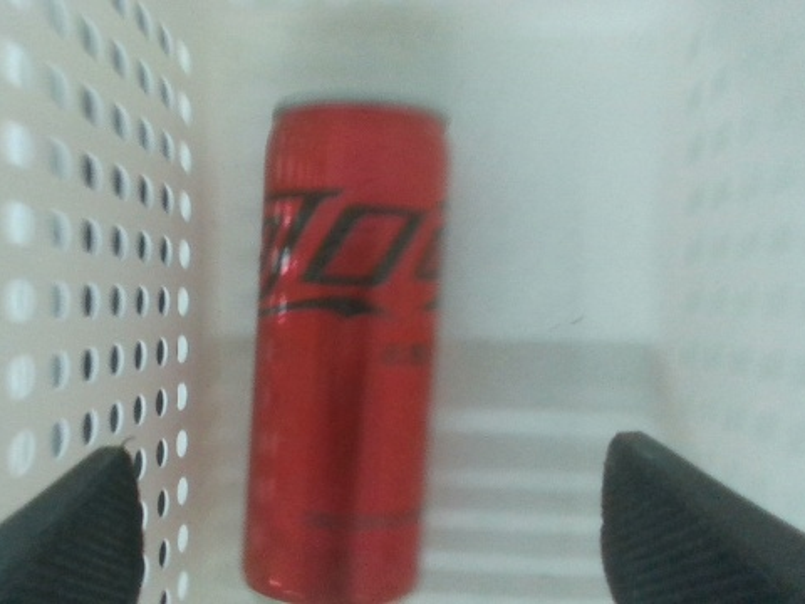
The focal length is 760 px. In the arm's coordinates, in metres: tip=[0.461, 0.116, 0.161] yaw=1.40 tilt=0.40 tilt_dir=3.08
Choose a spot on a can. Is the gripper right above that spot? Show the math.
Can: pixel (349, 338)
Spot straight below the gripper: (383, 409)
Error right in the image ≈ -0.009 m
Error up in the image ≈ 0.021 m
Image right, in the arm's axes = (cos(yaw), sin(yaw)) = (cos(1.40), sin(1.40)) = (0.170, 0.985)
Image up, in the arm's axes = (-sin(yaw), cos(yaw)) = (-0.985, 0.170)
Move = error right × image right + error up × image up = -0.009 × (0.170, 0.985) + 0.021 × (-0.985, 0.170) = (-0.022, -0.005) m
New position = tip + move = (0.461, 0.116) + (-0.022, -0.005) = (0.439, 0.111) m
Length of the move = √((-0.022)² + (-0.005)²) = 0.023 m
Lined up (within 0.02 m)? 0.023 ≥ 0.02, so no
